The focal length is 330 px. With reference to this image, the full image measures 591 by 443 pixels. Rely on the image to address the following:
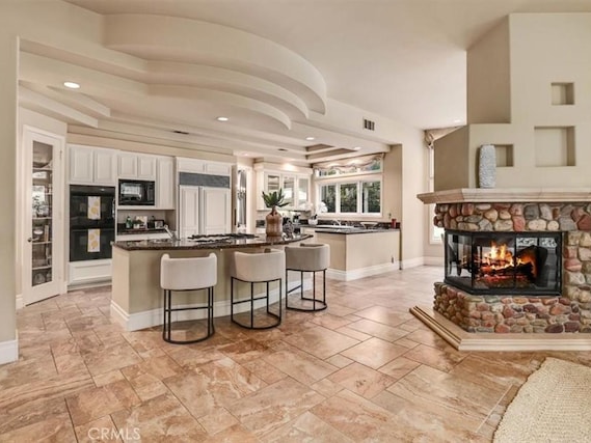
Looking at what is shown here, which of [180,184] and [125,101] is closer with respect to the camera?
[125,101]

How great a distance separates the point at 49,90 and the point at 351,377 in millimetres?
4462

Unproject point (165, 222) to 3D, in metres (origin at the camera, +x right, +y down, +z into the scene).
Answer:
(-2.59, 0.02, 6.43)

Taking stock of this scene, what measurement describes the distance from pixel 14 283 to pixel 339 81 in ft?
14.3

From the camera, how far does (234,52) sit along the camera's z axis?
3240mm

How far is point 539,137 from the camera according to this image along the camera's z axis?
3.37 m

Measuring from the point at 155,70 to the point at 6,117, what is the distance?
54.0 inches

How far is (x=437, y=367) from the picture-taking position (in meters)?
2.78

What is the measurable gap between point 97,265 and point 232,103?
11.4ft

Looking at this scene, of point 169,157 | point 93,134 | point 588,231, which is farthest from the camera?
point 169,157

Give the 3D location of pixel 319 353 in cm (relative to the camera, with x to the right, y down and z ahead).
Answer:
(21, 119, 299)

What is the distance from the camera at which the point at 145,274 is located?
3540 millimetres

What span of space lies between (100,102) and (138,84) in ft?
3.58

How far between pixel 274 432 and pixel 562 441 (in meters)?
1.61

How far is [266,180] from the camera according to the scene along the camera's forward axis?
8185mm

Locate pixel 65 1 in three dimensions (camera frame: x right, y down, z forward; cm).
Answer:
(-198, -190, 274)

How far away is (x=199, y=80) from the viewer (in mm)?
3489

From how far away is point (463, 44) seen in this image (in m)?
3.75

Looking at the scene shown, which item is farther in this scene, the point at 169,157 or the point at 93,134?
the point at 169,157

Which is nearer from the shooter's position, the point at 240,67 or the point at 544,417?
the point at 544,417

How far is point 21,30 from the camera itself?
260 cm

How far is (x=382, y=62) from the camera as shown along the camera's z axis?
13.6ft

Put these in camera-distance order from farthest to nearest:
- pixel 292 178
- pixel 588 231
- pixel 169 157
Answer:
pixel 292 178
pixel 169 157
pixel 588 231
